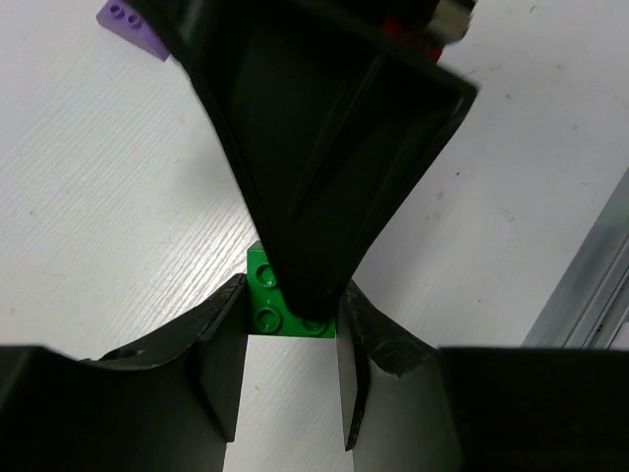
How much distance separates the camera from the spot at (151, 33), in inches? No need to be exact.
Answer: approx. 11 in
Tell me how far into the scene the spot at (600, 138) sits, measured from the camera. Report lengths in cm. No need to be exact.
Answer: approx. 30 cm
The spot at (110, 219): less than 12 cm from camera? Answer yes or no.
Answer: no
